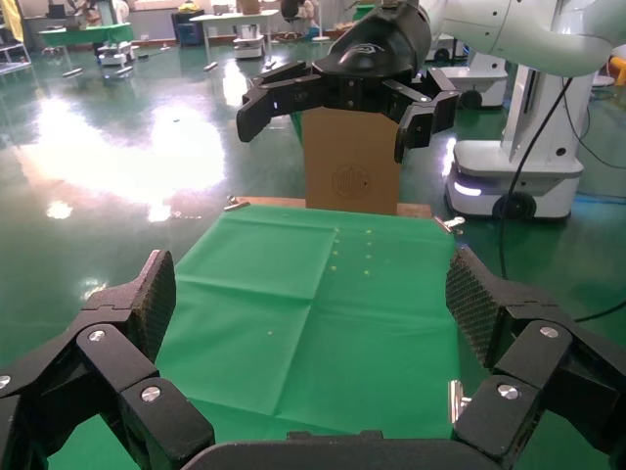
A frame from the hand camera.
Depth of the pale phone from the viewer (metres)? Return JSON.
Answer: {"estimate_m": null}
For this image, determine the depth of pixel column 564, row 277. Measure in metres. Return JSON.
Answer: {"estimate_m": 1.76}
What's the depth of the brown upright box in this frame (metres)? Return JSON.
Answer: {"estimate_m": 1.78}
Determine whether pixel column 378, row 175 or pixel column 366, row 322 is closer to the camera. Return JSON.
Answer: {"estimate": "pixel column 366, row 322"}
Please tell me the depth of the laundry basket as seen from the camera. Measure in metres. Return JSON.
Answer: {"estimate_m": null}
